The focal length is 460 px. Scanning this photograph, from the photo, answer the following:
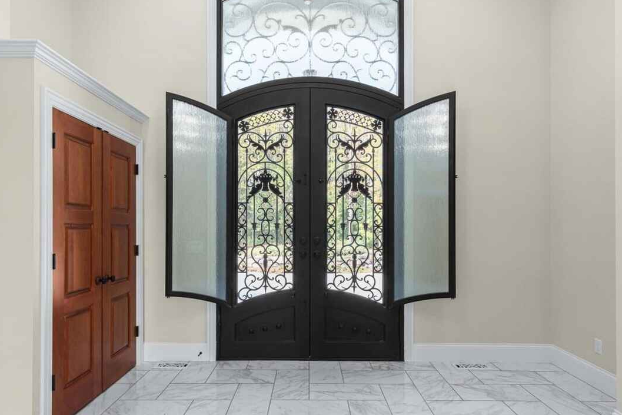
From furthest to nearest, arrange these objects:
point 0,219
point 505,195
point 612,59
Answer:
point 505,195 → point 612,59 → point 0,219

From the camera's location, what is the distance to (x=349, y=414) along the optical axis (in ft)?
10.2

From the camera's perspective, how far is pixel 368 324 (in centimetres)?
436

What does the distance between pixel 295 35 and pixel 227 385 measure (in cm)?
329

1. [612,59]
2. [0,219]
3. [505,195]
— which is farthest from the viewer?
[505,195]

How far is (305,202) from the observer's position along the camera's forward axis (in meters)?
4.35

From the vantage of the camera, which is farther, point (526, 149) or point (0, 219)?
point (526, 149)

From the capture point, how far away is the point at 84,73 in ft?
10.4

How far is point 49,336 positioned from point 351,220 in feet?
8.62

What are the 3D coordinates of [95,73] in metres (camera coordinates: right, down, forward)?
(-2.07, -1.28, 4.39)

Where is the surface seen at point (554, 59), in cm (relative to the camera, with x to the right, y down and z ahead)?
(229, -139, 433)

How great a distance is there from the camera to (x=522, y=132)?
4375 mm

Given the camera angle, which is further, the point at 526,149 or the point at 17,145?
the point at 526,149

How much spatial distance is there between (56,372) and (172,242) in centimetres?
149

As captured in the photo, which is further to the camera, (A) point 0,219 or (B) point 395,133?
(B) point 395,133

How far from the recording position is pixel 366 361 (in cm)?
431

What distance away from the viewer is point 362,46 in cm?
449

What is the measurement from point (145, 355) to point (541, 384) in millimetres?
3499

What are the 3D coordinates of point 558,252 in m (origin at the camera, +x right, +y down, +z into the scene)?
(2.28, 0.42, 4.22)

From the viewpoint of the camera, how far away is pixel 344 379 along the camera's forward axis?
3819mm

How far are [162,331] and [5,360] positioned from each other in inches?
68.3

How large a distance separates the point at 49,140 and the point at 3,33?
958mm

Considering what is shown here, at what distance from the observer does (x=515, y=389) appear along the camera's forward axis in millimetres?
3581
